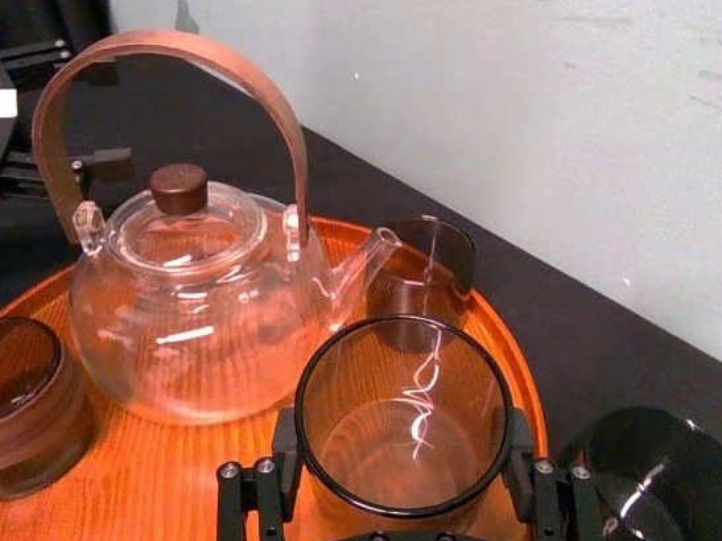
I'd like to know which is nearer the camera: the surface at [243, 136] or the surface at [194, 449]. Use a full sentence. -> Of the surface at [243, 136] and the surface at [194, 449], nearest the camera position is the surface at [194, 449].
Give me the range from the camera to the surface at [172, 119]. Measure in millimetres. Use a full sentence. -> In this image, the depth of the surface at [172, 119] is roughly 608 millimetres.
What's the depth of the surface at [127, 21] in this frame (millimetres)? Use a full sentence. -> The distance between the camera and the surface at [127, 21] comes out to 890 millimetres.
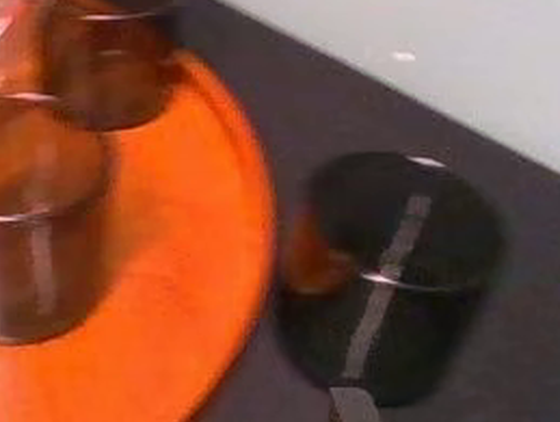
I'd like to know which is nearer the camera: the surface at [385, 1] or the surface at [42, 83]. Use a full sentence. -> Of the surface at [385, 1] and the surface at [42, 83], nearest the camera position is the surface at [42, 83].
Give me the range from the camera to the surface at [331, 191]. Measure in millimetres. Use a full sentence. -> In this image, the depth of the surface at [331, 191] is roughly 300 millimetres.
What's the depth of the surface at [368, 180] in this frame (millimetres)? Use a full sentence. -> The distance between the camera and the surface at [368, 180] comes out to 308 millimetres.
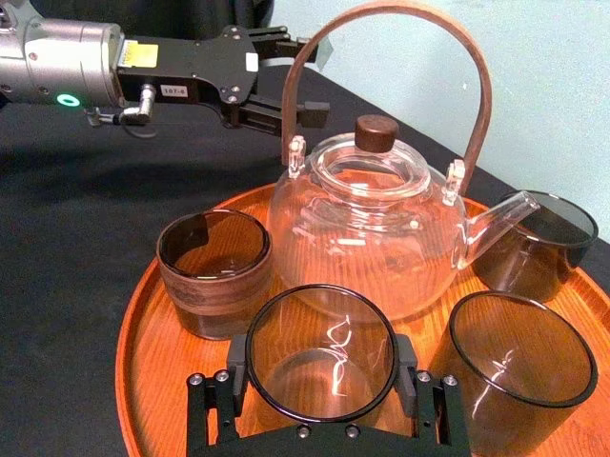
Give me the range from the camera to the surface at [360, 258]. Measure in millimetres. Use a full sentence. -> In this image, the depth of the surface at [360, 258] is roughly 226 millimetres.
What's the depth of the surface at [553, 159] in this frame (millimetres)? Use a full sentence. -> The distance between the camera and the surface at [553, 159] comes out to 385 millimetres.
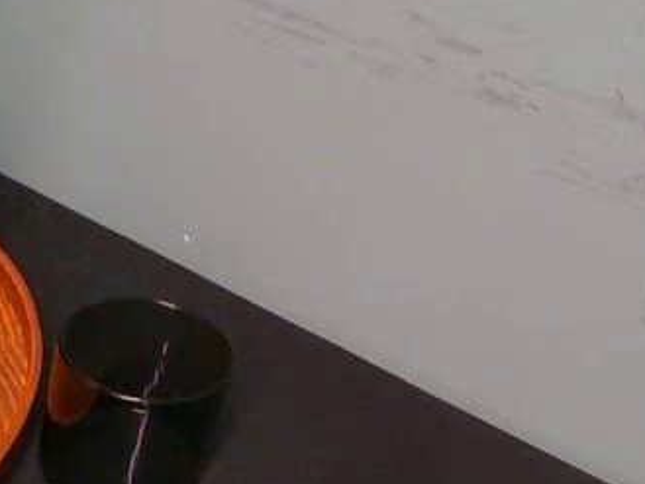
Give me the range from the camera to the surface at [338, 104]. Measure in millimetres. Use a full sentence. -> In this image, the depth of the surface at [338, 104] is roughly 421 millimetres.
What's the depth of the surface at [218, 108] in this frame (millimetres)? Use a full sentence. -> The distance between the camera and the surface at [218, 108] comes out to 453 millimetres.
